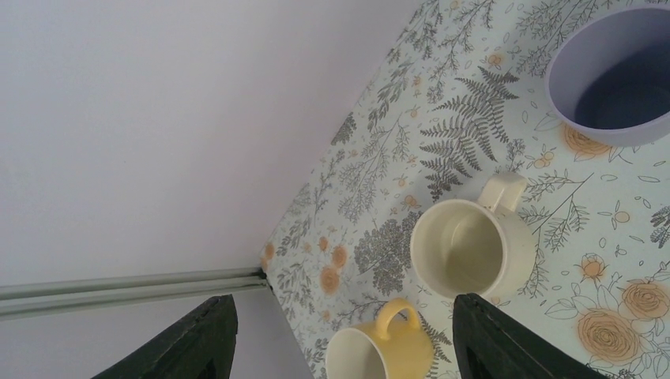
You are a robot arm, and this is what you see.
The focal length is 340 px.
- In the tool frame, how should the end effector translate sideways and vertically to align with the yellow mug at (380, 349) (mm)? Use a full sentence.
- Move the gripper 36 mm to the right and 193 mm down.
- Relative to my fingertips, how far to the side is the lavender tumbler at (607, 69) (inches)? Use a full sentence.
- The left/right displacement of the lavender tumbler at (607, 69) relative to the tool tip is 7.8 in to the right.
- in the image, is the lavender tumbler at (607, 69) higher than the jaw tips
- Yes.
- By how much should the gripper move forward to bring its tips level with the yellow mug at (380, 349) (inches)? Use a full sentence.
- Counting only the direction the gripper points, the yellow mug at (380, 349) is ahead of the jaw tips by 5.9 in.
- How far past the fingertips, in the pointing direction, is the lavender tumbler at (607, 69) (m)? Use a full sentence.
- To be level with the lavender tumbler at (607, 69), the gripper must still advance 0.198 m.
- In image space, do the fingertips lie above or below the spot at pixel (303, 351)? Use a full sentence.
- The fingertips appear above the spot at pixel (303, 351) in the camera image.
